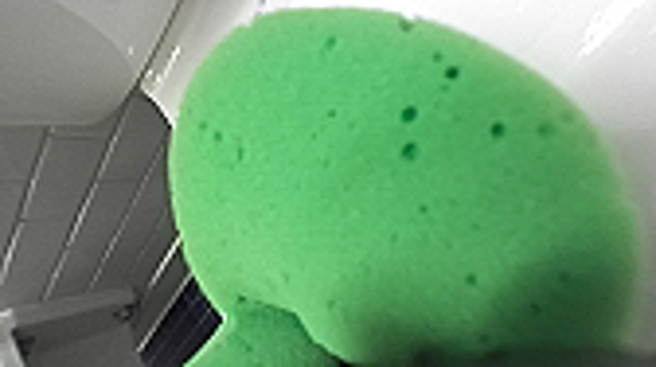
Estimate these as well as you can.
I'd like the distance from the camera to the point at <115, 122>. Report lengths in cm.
About 51.3 centimeters from the camera.
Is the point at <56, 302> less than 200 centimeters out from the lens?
yes
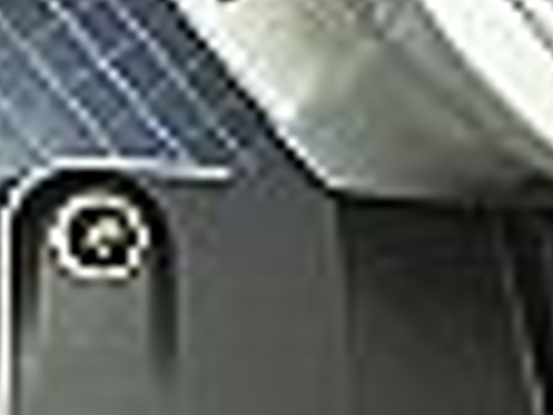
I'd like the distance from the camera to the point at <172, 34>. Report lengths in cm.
About 93.7 centimeters from the camera.
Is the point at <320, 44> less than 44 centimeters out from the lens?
no
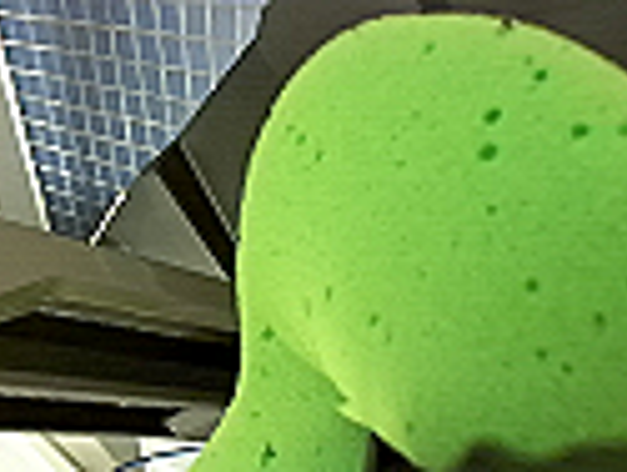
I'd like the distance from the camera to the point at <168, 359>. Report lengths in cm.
About 24.3 centimeters from the camera.
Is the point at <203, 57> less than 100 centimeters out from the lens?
yes
